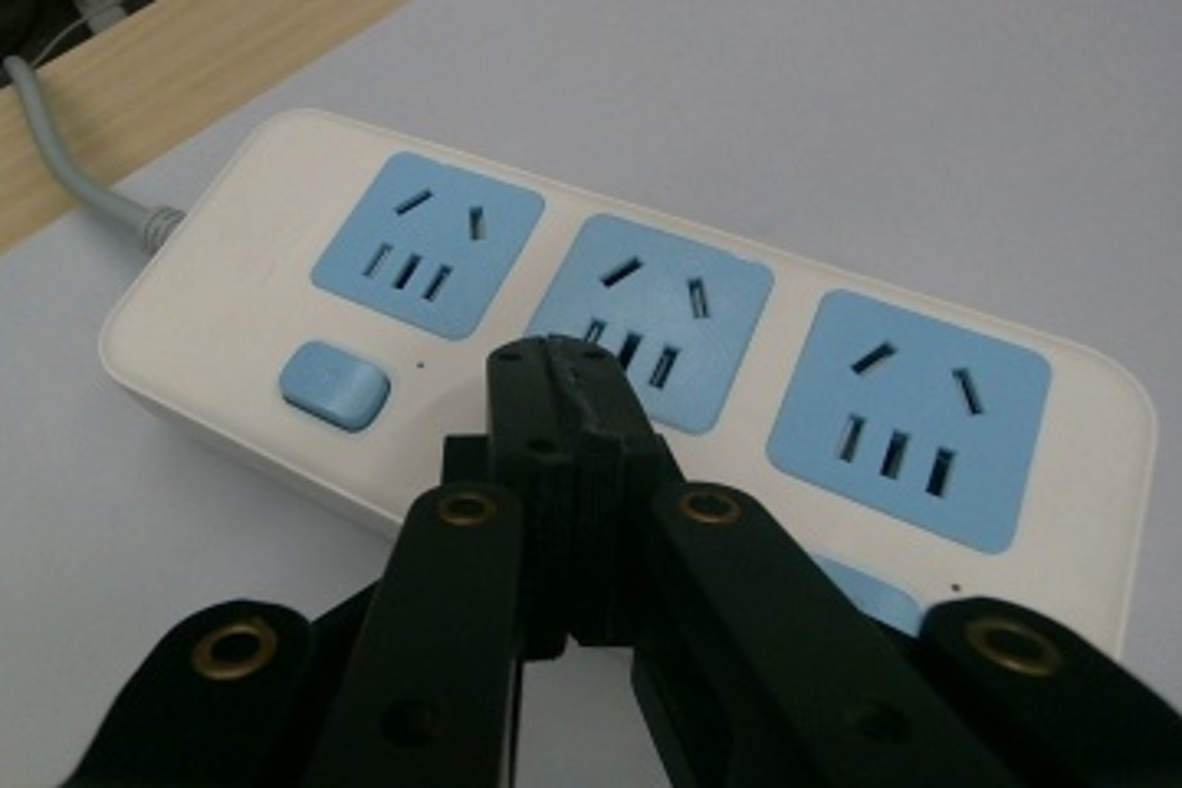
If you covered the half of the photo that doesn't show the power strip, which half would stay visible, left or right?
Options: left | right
right

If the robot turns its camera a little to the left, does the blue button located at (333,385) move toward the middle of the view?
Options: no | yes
yes

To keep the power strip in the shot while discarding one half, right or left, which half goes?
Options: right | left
left

